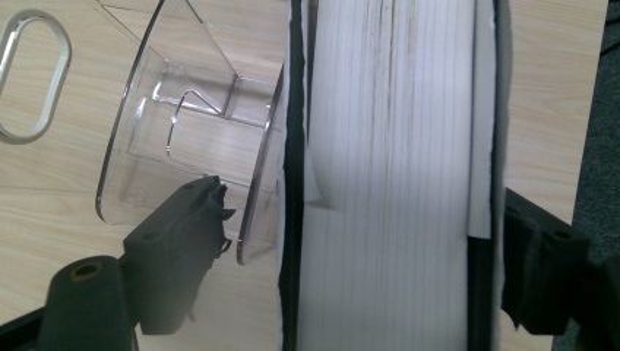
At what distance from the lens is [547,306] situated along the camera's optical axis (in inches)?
2.67

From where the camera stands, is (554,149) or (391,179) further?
(554,149)

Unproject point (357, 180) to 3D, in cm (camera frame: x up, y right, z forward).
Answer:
(-0.1, 1.3, 8.4)

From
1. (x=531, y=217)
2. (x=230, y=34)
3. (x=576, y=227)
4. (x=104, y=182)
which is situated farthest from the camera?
(x=576, y=227)

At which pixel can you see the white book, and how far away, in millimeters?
(395, 182), 83 millimeters

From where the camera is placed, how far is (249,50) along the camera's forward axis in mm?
302

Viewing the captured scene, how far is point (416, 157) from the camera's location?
0.08 metres

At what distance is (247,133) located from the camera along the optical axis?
292mm

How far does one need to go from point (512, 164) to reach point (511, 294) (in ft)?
0.76

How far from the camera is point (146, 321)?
0.07m

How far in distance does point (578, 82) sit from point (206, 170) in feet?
1.10

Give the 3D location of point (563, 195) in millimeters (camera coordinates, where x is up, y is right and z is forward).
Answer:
(-17, 210, 261)

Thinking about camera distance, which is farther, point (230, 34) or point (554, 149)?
point (230, 34)

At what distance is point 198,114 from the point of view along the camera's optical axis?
11.74 inches

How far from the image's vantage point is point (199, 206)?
0.272 feet

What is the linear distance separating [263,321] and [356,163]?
0.766 ft

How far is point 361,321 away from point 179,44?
22.1 cm

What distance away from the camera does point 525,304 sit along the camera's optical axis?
0.07 metres
